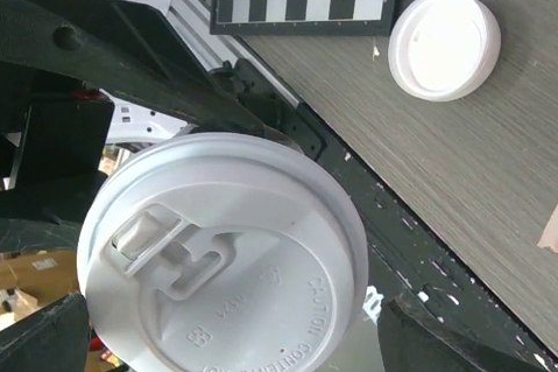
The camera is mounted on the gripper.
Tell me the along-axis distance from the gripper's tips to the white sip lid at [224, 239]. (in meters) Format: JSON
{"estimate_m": 0.007}
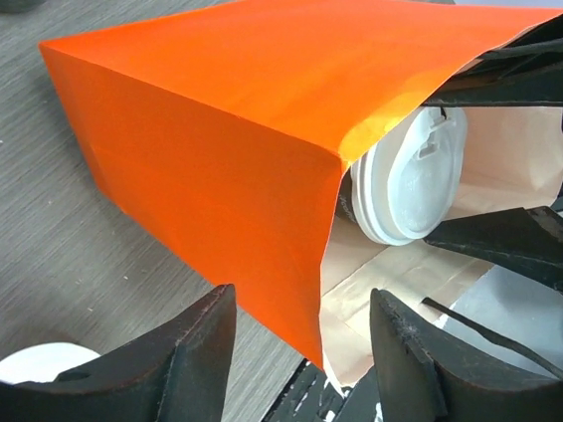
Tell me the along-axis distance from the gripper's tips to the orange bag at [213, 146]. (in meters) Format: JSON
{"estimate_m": 0.054}
